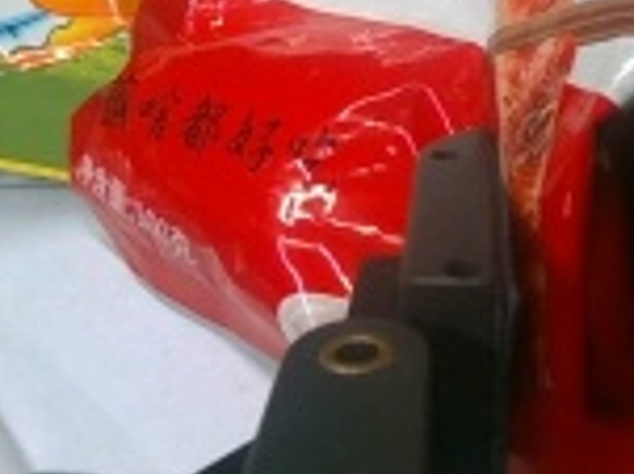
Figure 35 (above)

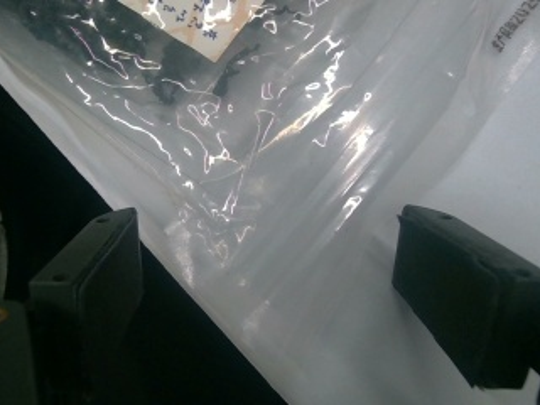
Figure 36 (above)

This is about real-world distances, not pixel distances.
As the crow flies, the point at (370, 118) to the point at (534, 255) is 6.7 centimeters.
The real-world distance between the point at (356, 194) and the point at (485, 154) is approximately 4.7 centimeters.
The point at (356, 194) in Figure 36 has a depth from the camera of 13.0 centimeters.
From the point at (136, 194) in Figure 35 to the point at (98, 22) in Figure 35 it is 5.7 centimeters.
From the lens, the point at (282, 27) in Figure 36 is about 14.6 centimeters away.
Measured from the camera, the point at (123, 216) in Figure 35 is 15.5 centimeters away.
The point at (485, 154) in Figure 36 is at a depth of 13.4 centimeters.
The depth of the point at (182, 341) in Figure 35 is 16.6 centimeters.
